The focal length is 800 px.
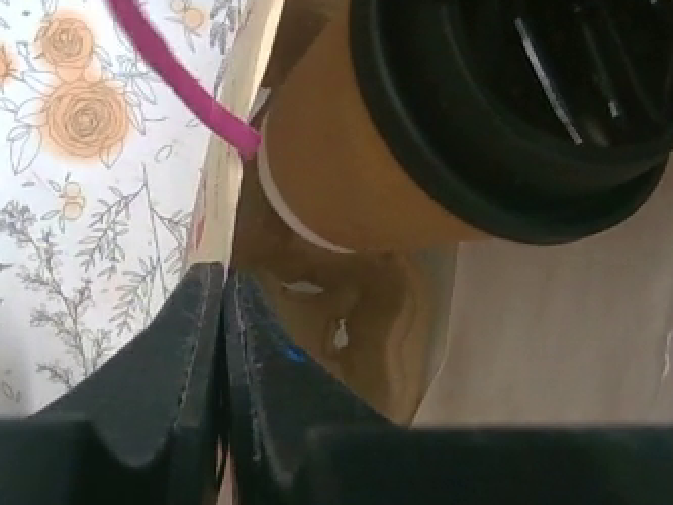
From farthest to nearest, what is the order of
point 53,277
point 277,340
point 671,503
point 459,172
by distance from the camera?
point 53,277 > point 459,172 > point 277,340 > point 671,503

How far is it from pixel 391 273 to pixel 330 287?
0.035m

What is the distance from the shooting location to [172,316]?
11.3cm

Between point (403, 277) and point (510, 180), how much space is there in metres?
0.209

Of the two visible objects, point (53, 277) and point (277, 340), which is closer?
point (277, 340)

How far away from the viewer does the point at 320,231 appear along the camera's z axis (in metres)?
0.231

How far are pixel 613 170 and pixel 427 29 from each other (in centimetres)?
4.9

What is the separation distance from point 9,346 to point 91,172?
94mm

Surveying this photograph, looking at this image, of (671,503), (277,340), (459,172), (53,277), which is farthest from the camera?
(53,277)

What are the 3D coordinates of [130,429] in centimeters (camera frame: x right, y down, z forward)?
(-2.0, 1.7, 7.5)

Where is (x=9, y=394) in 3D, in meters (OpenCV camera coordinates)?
(-0.157, 0.069, 0.368)

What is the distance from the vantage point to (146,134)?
395 mm

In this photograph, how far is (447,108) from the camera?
0.541 feet

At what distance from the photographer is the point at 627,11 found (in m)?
0.192

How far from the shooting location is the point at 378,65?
0.547 ft

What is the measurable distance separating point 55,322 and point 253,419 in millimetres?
323

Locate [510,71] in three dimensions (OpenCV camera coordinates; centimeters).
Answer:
(3.6, -3.8, 16.9)

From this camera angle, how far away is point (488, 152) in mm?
167

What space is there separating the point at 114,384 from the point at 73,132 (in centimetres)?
32.6

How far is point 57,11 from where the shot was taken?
389 mm

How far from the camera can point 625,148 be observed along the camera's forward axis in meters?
0.174

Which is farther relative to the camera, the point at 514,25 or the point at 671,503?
the point at 514,25
